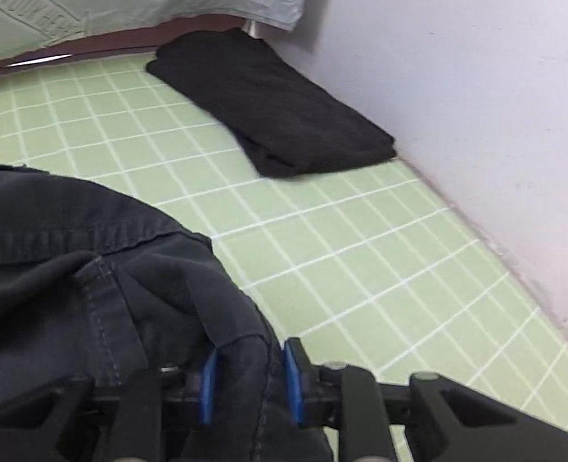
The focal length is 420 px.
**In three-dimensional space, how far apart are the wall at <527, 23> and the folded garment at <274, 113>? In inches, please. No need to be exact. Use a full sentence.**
The distance of the wall at <527, 23> from the folded garment at <274, 113> is about 10 inches.

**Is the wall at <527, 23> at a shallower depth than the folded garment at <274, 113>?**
Yes

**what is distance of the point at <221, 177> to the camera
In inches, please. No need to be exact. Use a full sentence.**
The range from the camera to the point at <221, 177> is 14 inches.

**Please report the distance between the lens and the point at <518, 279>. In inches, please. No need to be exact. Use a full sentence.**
The z-distance from the camera to the point at <518, 279> is 14 inches.

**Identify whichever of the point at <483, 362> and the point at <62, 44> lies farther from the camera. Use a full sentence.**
Of the pair the point at <483, 362> and the point at <62, 44>, the one farther out is the point at <62, 44>.

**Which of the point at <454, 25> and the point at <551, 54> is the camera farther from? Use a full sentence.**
Of the two, the point at <454, 25> and the point at <551, 54>, the farther is the point at <454, 25>.

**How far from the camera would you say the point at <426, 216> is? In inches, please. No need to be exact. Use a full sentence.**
The point at <426, 216> sits 15 inches from the camera.

